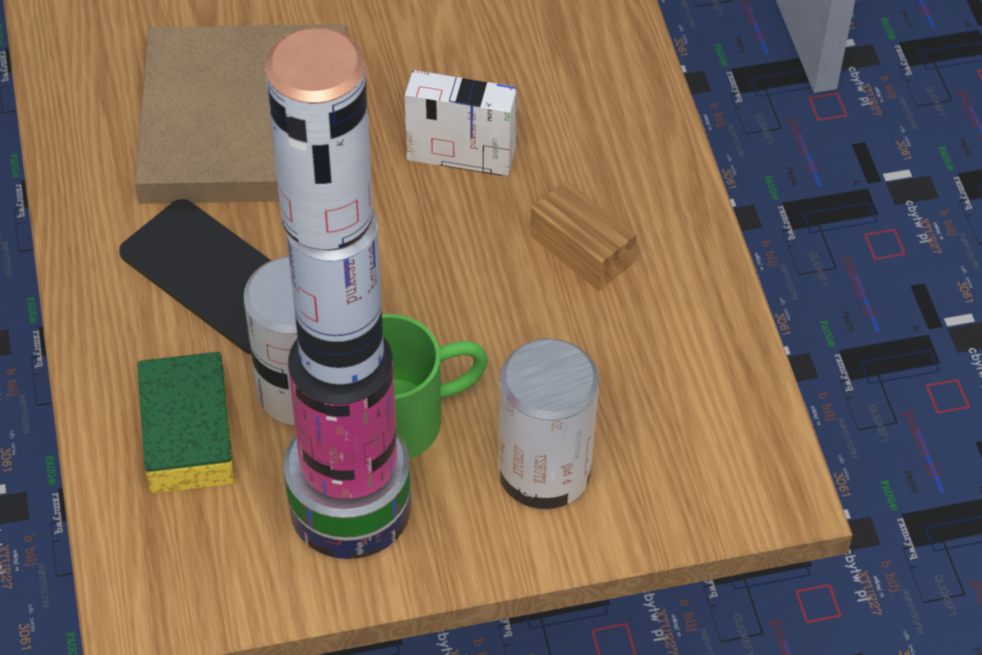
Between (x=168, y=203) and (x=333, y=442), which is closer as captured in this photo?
(x=333, y=442)

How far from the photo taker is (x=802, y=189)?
2861mm

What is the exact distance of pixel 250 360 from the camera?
159.3 cm

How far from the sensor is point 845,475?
2.601 metres

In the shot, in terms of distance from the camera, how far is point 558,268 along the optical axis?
1646mm

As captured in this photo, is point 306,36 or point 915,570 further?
point 915,570

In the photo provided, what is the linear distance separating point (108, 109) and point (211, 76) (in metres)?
0.089

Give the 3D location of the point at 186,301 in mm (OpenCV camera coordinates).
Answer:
(-227, -20, 1614)

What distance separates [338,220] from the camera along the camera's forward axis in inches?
47.88

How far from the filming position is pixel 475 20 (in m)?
1.797

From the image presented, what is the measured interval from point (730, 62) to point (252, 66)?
54.22 inches

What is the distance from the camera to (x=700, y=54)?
3.003 m

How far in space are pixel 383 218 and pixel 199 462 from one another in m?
0.275

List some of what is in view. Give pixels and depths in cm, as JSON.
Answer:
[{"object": "box", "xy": [460, 123], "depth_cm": 165.8}, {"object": "phone", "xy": [197, 265], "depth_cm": 163.3}]

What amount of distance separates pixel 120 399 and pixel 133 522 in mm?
105

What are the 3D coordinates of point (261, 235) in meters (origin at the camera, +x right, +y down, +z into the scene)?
(-0.176, -0.070, 1.661)

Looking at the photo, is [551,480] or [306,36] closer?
[306,36]

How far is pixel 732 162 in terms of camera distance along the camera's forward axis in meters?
2.888
